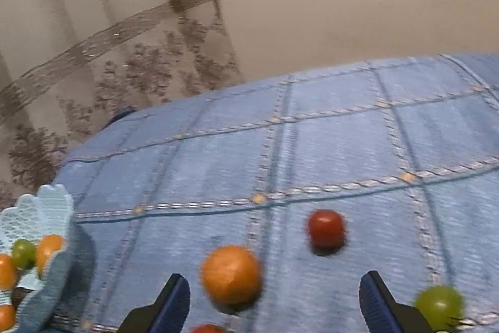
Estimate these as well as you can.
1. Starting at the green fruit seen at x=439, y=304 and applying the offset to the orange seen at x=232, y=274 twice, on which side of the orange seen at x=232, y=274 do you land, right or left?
left
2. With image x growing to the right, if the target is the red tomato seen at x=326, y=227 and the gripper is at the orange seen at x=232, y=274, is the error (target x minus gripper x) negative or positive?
positive
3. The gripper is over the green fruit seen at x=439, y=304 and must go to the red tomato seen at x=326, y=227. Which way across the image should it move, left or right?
left
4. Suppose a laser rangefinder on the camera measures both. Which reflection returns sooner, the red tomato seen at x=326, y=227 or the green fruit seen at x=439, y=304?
the green fruit
